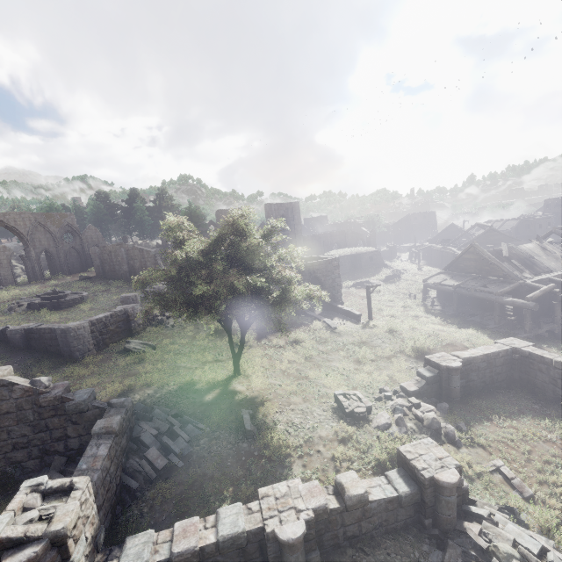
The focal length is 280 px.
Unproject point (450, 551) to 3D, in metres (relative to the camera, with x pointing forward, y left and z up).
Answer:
(7.46, -4.49, -7.17)

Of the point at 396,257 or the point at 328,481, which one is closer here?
the point at 328,481

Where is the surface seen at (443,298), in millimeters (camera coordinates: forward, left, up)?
(31484, -18153, -1919)

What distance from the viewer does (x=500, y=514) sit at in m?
8.31

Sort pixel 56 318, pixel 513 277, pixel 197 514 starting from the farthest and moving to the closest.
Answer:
pixel 56 318 > pixel 513 277 > pixel 197 514

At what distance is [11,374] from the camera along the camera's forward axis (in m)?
10.2

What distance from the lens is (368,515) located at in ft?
26.1

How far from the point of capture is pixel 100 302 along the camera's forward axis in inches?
1242

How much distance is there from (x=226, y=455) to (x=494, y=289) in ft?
80.5

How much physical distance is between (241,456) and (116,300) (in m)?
28.1

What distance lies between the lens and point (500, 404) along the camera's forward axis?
45.0 ft

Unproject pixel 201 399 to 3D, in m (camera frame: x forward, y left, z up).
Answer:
(14.41, 4.08, -6.10)

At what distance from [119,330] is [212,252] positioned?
1276 cm

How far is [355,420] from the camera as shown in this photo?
12.9 metres

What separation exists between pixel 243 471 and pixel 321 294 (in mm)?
8708

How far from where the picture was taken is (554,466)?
10258mm

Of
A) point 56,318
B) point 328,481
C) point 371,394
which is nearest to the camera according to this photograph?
point 328,481

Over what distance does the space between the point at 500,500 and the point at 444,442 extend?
2.69 metres

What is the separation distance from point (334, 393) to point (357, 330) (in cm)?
906

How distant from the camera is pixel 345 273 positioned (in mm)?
43438

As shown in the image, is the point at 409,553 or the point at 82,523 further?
the point at 409,553

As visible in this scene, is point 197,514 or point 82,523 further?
point 197,514

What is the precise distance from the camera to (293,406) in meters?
13.9
